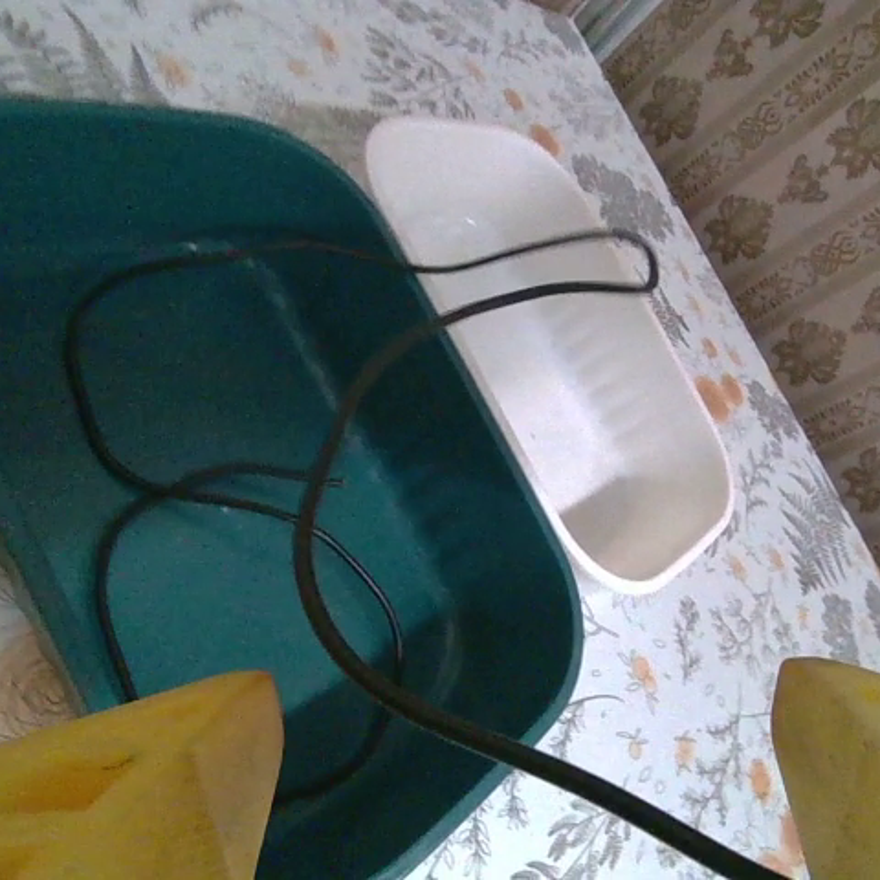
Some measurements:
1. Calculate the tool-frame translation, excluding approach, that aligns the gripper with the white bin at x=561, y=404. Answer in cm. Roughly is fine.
3 cm right, then 9 cm down
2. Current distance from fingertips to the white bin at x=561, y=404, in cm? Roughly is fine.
approximately 33 cm
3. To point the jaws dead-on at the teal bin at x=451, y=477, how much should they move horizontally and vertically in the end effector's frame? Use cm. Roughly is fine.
3 cm left, then 7 cm down
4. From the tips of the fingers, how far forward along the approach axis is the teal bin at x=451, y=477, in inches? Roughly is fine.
approximately 7 in
